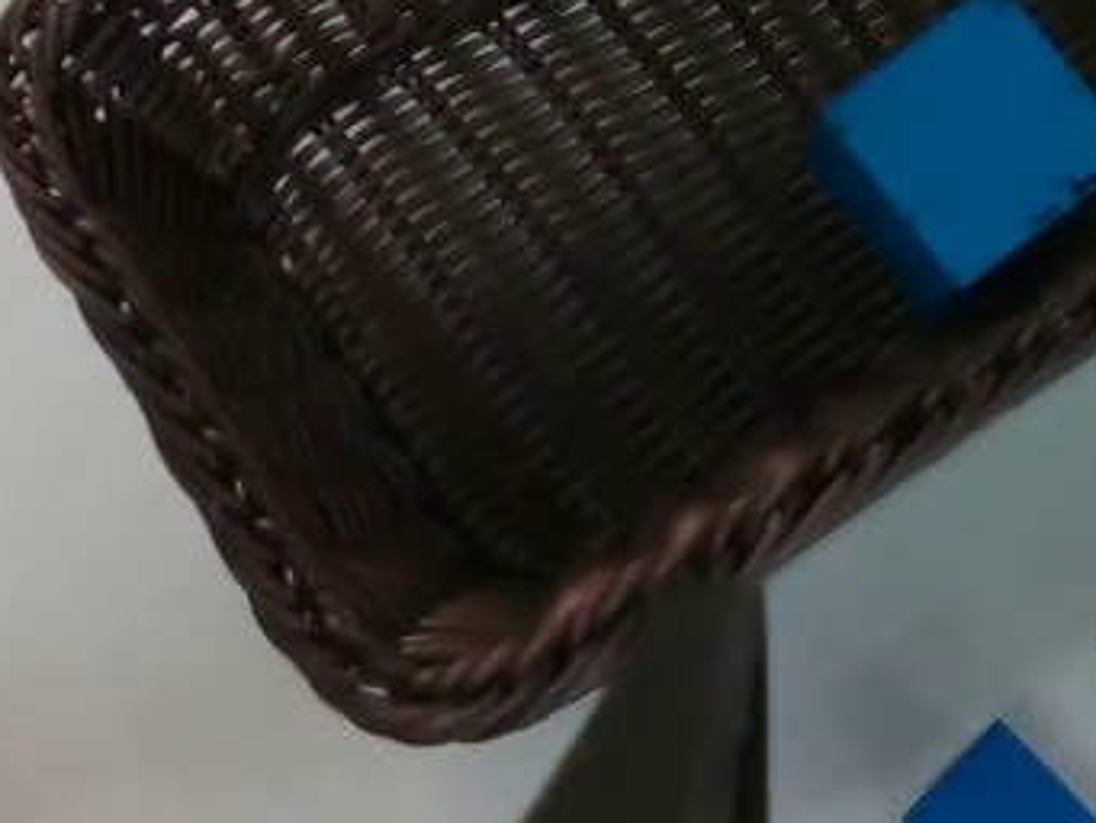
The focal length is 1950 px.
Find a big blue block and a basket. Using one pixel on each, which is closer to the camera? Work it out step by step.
Big blue block: at (965, 146), depth: about 42.1 cm
Basket: at (422, 200), depth: about 48.1 cm
Compare the depths: 42.1 < 48.1
Closer: big blue block
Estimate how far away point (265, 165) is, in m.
0.481
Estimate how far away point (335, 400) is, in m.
0.441
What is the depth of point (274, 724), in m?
0.434
